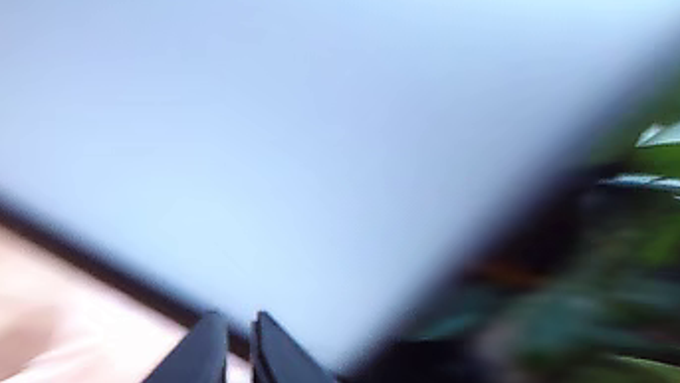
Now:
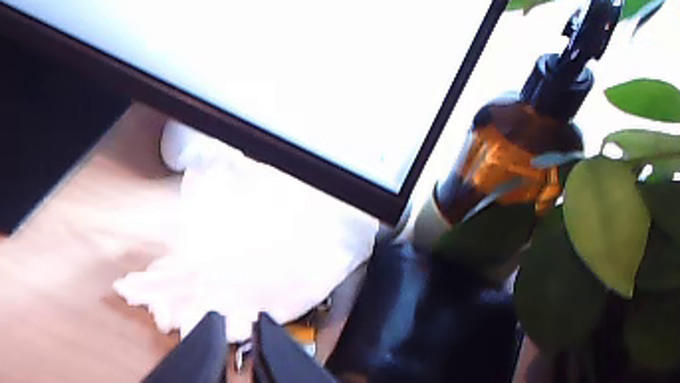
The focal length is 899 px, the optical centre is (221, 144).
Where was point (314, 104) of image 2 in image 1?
[219, 282]
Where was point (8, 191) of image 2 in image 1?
out of view
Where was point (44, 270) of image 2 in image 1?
out of view
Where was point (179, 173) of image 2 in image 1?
hidden
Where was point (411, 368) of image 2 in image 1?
out of view
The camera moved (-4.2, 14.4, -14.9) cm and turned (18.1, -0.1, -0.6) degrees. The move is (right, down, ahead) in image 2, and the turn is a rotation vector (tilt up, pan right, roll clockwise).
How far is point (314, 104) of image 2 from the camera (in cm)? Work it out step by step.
In image 1: (219, 282)
Lens distortion: small
With the camera's turn undone = (219, 282) rotated by (-18.1, 0.1, 0.6) degrees = (217, 599)
Shift in y = 599 − 104 = 495 px
Pixels from centre = 599 − 144 = 455 px
Depth = (focal length × move down − pixels from centre × move ahead) / shift = (899 × 14.4 − 455 × (-14.9)) / 495 = (12945.6 − (-6779.5)) / 495 = 19725.1 / 495 = 39.8 cm
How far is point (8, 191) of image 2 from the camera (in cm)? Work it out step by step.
In image 1: out of view, so can't triangulate
Estimated depth ≈ 52.1 cm
